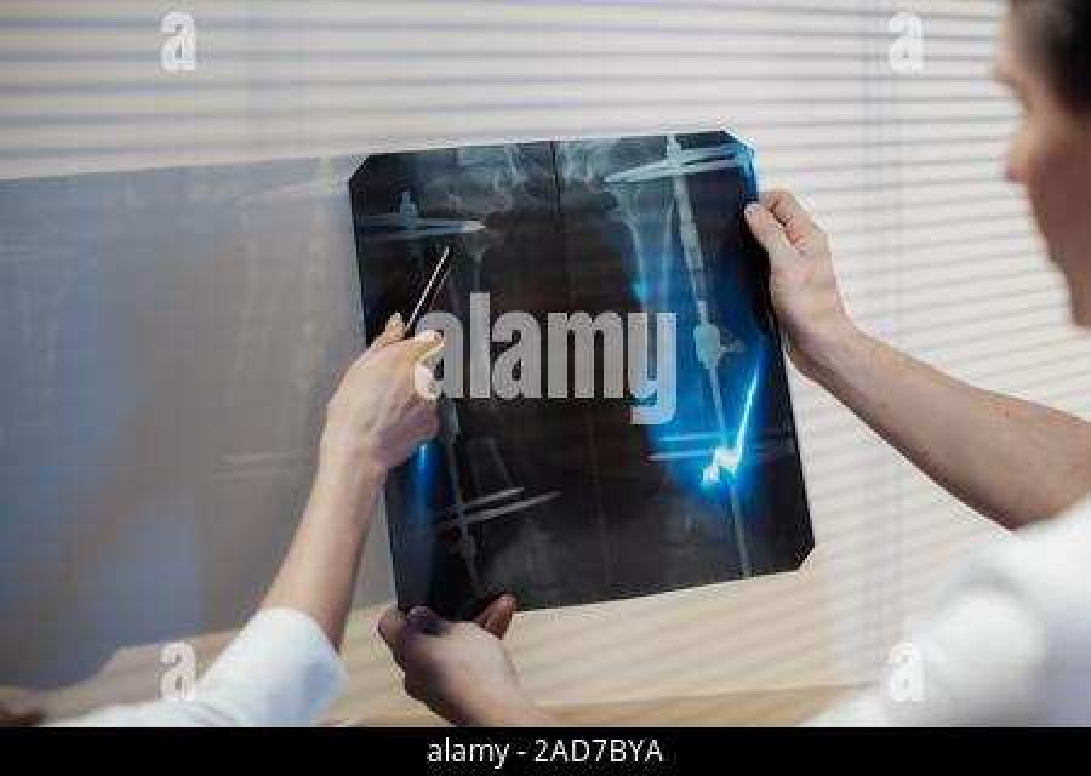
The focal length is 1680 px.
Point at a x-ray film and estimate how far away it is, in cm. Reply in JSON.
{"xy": [583, 369], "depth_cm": 141.7}
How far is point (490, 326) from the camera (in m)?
1.40
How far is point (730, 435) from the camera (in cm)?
144.2
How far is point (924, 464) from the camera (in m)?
1.45
